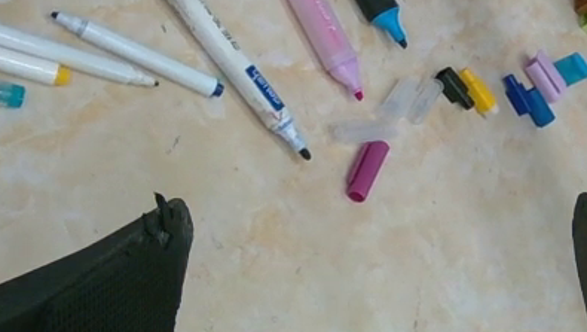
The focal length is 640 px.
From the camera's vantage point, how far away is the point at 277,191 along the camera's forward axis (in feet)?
1.13

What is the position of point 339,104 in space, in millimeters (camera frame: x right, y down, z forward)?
(29, -37, 390)

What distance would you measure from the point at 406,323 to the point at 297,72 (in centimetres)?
15.8

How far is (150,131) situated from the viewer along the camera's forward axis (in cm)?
31.5

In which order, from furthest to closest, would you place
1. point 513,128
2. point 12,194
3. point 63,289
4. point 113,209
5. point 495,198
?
point 513,128, point 495,198, point 113,209, point 12,194, point 63,289

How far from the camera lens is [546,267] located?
461 mm

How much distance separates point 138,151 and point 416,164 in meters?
0.18

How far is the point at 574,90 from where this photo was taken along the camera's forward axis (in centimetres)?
56.7

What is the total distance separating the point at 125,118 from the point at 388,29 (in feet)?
0.63

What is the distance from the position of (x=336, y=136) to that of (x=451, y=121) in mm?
111

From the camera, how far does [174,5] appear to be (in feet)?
1.10

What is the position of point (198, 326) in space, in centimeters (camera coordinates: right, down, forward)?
(-4.1, 7.1, 30.1)

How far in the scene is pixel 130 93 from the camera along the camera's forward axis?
1.033ft

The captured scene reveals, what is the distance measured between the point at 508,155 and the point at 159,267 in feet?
1.29

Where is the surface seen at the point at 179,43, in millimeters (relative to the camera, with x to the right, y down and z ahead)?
(-58, -63, 339)

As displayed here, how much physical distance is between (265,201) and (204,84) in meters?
0.07

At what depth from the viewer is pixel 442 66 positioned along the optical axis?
460 millimetres

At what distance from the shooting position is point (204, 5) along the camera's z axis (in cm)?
33.7

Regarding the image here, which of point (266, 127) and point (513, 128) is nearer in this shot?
point (266, 127)

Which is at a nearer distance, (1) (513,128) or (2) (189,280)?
(2) (189,280)

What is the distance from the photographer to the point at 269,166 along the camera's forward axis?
0.35 metres

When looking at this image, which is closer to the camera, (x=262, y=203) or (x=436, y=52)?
(x=262, y=203)

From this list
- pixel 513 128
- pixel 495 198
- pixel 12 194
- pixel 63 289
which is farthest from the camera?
pixel 513 128
